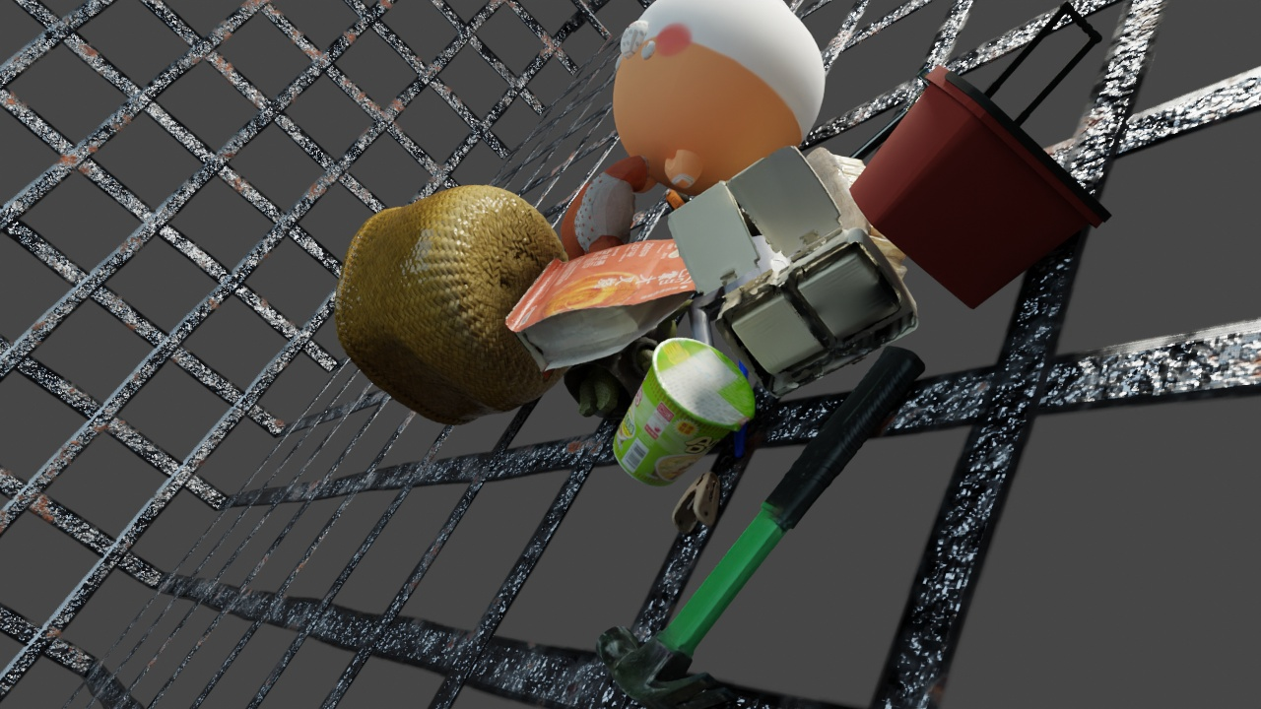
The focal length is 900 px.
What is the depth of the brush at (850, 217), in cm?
85.3
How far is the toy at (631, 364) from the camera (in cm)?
99.3
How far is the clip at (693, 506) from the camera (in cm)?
74.9
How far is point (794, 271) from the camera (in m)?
0.706
